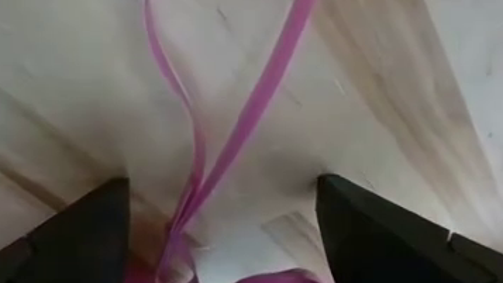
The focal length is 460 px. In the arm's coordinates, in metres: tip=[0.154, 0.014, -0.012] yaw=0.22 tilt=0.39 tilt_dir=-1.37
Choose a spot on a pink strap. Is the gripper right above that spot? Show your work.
Pink strap: pixel (203, 182)
Spot straight below the gripper: (234, 192)
Error right in the image ≈ -0.007 m
Error up in the image ≈ 0.004 m
Image right, in the arm's axes = (cos(yaw), sin(yaw)) = (cos(0.22), sin(0.22)) = (0.976, 0.218)
Image up, in the arm's axes = (-sin(yaw), cos(yaw)) = (-0.218, 0.976)
Move = error right × image right + error up × image up = -0.007 × (0.976, 0.218) + 0.004 × (-0.218, 0.976) = (-0.008, 0.002) m
Target = tip + move = (0.154, 0.014) + (-0.008, 0.002) = (0.146, 0.016) m
Length of the move = √((-0.008)² + 0.002²) = 0.008 m
Lined up (within 0.02 m)? 0.008 < 0.02, so yes
